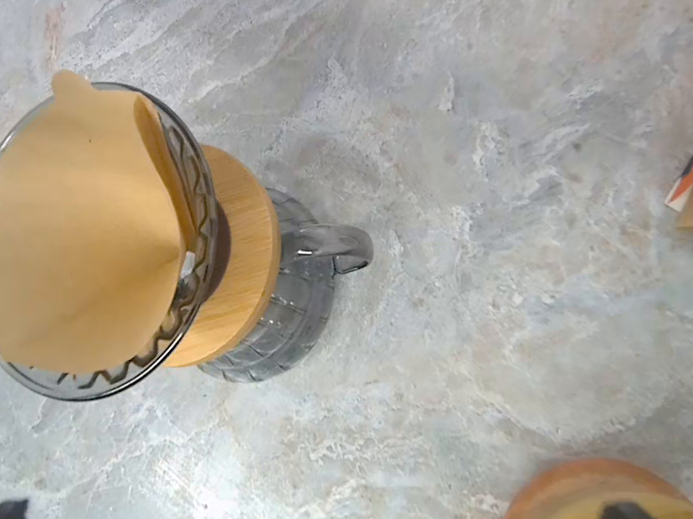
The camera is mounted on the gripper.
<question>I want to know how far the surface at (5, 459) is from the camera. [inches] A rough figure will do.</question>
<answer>16</answer>
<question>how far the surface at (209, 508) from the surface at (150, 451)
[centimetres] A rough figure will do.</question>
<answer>5</answer>
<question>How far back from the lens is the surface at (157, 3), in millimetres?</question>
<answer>434</answer>
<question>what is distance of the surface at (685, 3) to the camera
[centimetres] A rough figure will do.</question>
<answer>34</answer>
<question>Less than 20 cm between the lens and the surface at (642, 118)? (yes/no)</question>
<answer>no</answer>
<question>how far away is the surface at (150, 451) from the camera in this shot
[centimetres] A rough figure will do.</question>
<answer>38</answer>
